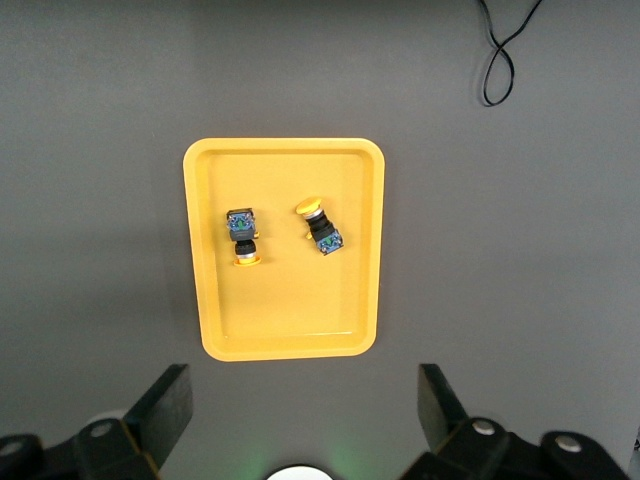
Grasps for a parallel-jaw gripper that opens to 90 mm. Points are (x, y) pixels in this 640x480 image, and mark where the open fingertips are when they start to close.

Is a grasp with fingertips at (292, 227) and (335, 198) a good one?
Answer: Yes

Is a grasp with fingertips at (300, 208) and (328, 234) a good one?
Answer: No

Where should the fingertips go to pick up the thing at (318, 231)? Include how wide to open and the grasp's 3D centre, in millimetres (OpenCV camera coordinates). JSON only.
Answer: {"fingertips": [[299, 236], [335, 214]], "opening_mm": 61, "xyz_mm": [-8, -23, 560]}

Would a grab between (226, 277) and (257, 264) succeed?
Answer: No

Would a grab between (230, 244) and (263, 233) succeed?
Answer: Yes

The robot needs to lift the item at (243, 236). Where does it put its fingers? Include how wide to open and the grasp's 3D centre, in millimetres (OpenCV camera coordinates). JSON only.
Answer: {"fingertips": [[226, 240], [266, 236]], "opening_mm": 57, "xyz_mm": [-110, -5, 556]}

